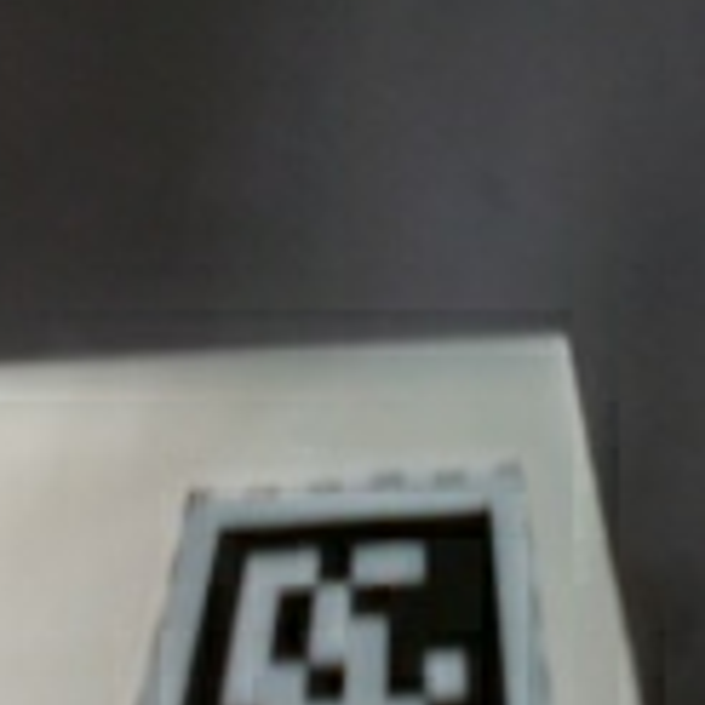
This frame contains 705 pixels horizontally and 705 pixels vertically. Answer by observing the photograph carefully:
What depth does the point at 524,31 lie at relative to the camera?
0.465ft

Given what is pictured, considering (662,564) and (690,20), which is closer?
(690,20)

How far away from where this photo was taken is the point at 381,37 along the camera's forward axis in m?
0.14

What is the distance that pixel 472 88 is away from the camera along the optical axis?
0.473 ft

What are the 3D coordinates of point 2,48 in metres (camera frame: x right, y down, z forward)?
(-0.053, -0.026, 0.146)

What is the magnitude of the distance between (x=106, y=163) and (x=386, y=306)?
46 millimetres

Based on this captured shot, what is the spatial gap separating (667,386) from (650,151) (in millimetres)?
25

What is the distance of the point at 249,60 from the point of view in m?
0.14

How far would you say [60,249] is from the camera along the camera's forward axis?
153mm

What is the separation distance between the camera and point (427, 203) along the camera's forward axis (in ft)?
0.49

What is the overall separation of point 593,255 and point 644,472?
0.086 feet

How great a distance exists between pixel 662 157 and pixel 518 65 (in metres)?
0.03

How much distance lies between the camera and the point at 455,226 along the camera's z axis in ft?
0.49

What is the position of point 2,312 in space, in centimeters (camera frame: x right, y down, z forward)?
(-5.7, -0.4, 15.5)

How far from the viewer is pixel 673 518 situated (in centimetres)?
16.1

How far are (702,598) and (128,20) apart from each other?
0.12m

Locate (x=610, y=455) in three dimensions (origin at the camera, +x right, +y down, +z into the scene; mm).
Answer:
(46, 10, 158)

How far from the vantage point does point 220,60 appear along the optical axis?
0.475 feet

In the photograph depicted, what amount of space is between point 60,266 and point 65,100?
1.6 centimetres

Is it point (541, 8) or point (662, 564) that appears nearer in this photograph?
point (541, 8)
